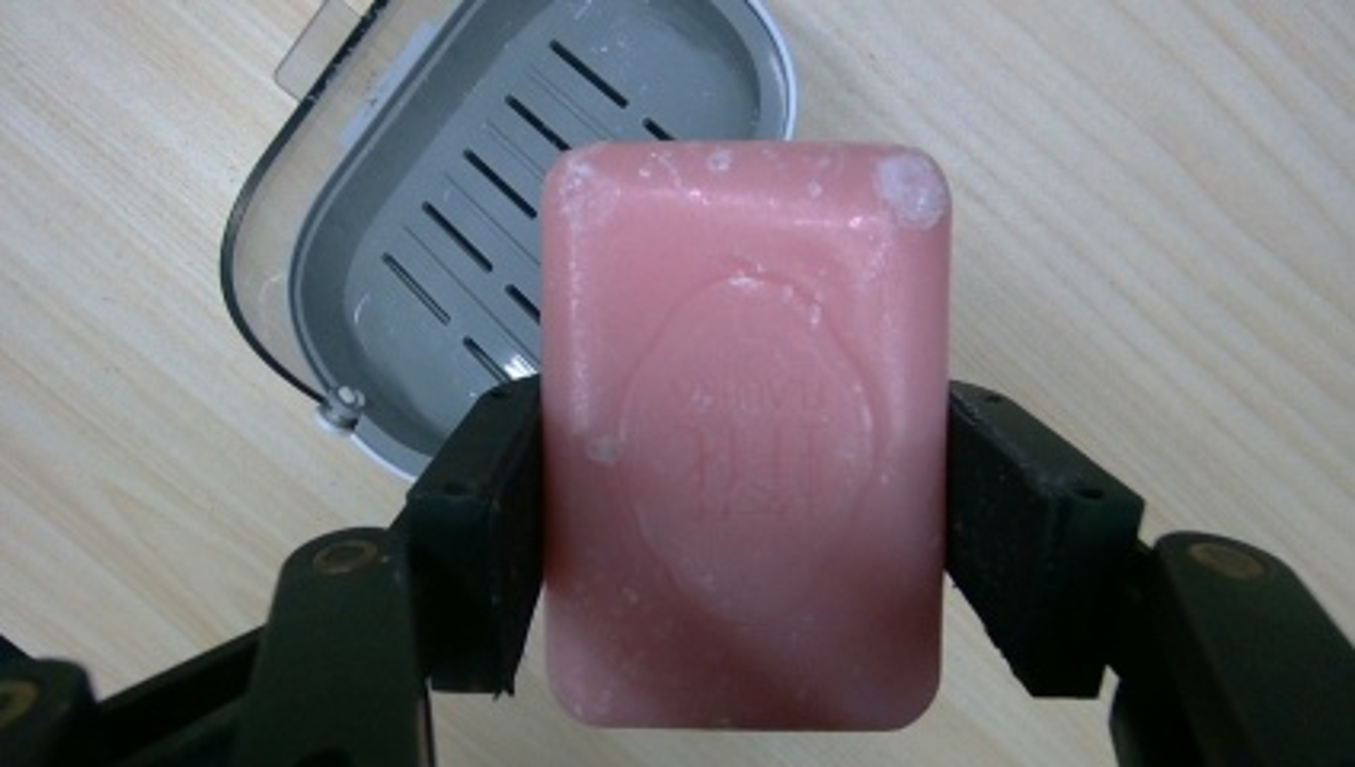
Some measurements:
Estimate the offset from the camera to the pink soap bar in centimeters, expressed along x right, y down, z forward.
(0.8, -1.5, 8.1)

